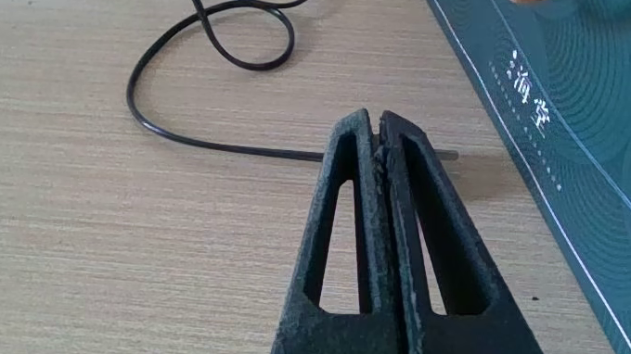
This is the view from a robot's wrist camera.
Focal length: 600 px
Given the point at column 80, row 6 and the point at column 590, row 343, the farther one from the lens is the point at column 80, row 6.
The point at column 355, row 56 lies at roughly 14.3 in from the camera.
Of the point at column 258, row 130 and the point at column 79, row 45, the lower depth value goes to the point at column 258, row 130.
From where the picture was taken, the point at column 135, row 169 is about 12.0 in away.
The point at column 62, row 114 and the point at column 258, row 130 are 4.4 in apart.
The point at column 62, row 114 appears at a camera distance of 13.1 in.
